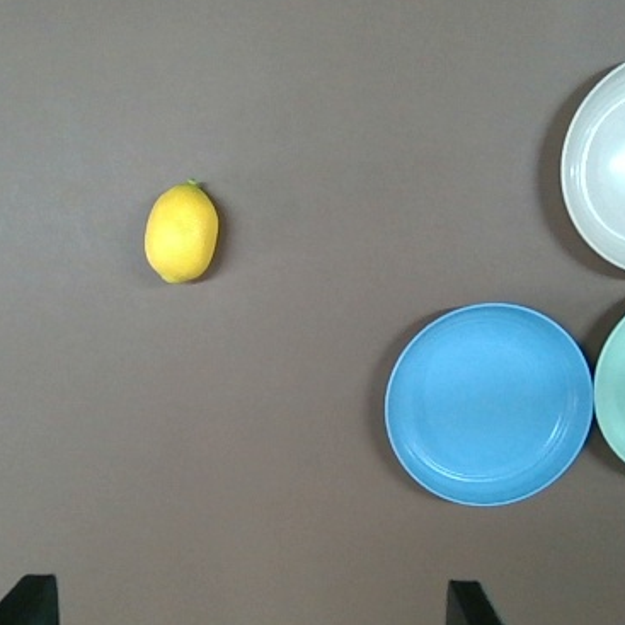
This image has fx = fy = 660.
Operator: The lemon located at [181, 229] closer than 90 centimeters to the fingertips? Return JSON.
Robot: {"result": true}
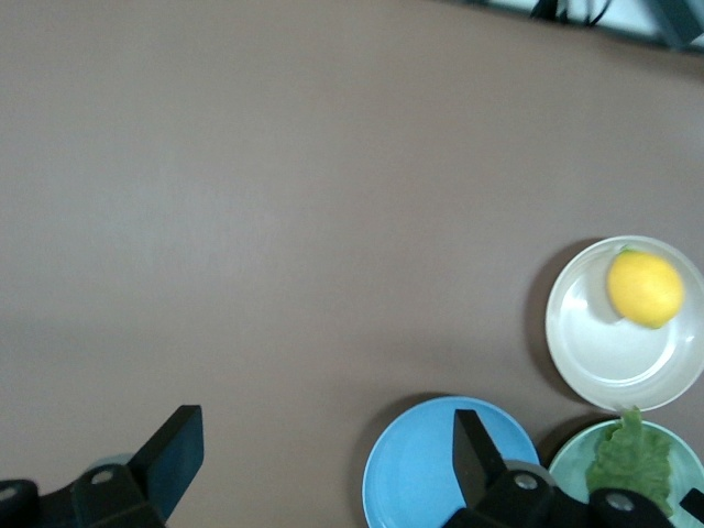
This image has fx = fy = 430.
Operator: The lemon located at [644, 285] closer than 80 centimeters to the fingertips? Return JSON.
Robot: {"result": true}
